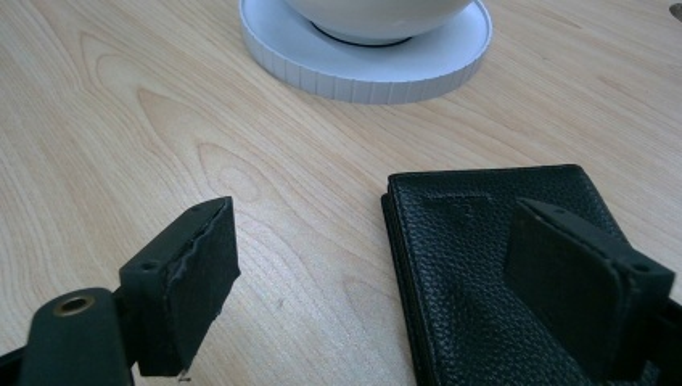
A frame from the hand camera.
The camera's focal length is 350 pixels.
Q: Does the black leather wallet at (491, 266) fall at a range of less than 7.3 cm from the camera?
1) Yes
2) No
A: 2
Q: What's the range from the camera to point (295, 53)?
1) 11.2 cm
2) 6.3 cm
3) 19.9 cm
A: 3
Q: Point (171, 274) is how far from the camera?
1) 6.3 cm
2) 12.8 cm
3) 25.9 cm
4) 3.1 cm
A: 1
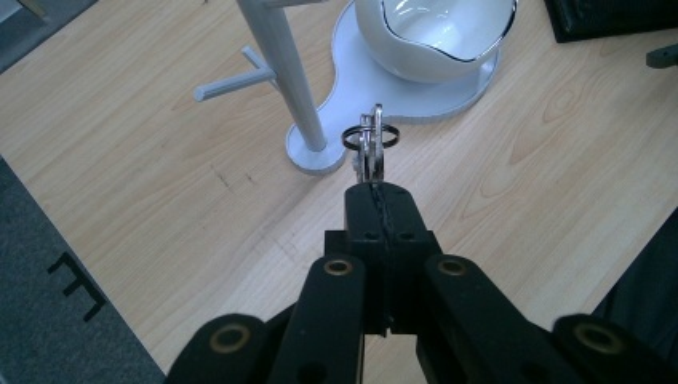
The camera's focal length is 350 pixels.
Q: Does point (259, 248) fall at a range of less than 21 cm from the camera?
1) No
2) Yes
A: 1
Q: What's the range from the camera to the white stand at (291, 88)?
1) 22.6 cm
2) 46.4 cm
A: 1
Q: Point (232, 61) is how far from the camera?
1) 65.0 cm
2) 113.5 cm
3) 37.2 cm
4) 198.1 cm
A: 3
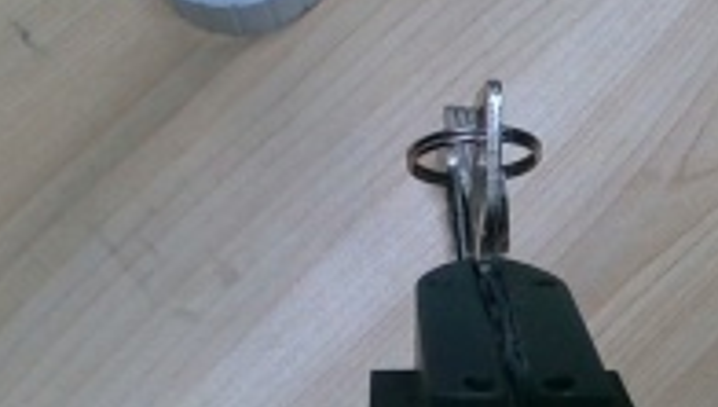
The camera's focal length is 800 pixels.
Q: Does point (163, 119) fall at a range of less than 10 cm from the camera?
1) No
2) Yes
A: 1
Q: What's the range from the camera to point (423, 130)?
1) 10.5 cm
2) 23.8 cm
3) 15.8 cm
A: 2
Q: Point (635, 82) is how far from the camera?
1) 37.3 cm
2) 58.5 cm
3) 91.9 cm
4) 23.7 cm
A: 4
